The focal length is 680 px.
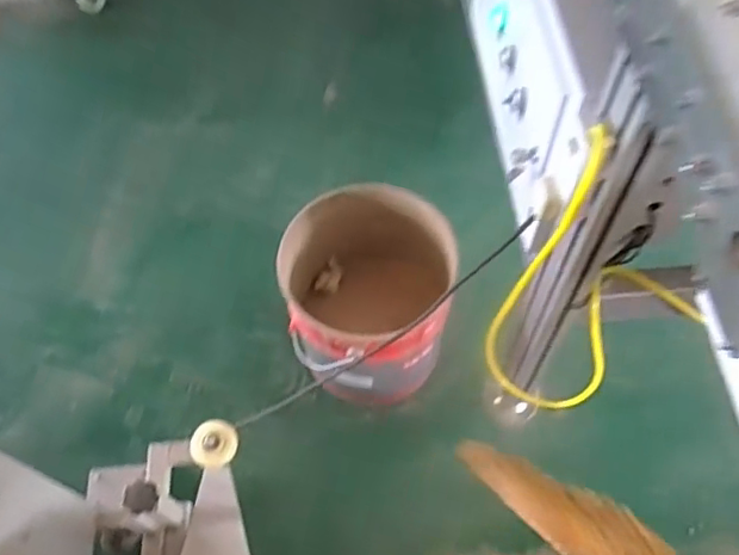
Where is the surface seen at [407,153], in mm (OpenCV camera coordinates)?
(90, -297, 1641)

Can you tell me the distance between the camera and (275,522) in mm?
1214

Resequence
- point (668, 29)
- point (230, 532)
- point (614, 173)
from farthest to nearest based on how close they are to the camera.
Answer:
point (230, 532), point (614, 173), point (668, 29)

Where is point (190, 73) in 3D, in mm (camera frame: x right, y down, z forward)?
(-477, -542, 1826)

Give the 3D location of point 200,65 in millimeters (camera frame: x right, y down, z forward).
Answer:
(-450, -566, 1833)

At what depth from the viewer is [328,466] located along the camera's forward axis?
1256 mm

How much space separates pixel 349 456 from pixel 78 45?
4.400 ft

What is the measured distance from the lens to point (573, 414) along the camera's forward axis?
1.32 meters

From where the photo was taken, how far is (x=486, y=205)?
1.58 metres

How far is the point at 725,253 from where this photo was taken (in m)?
0.47

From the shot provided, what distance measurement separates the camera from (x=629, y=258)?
3.074ft

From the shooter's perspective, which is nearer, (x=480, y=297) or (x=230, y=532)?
(x=230, y=532)

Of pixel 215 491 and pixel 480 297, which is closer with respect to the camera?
pixel 215 491

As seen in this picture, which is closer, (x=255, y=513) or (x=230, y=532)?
(x=230, y=532)

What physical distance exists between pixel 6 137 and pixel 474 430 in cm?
137.3

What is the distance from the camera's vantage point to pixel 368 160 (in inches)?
64.11

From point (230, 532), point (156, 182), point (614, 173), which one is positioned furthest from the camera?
point (156, 182)

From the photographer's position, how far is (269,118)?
68.54 inches

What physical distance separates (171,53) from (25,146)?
1.458 feet

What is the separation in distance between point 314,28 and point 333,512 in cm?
147.7

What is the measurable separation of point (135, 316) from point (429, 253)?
630mm

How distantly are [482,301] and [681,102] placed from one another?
84.7cm

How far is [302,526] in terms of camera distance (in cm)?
121.3
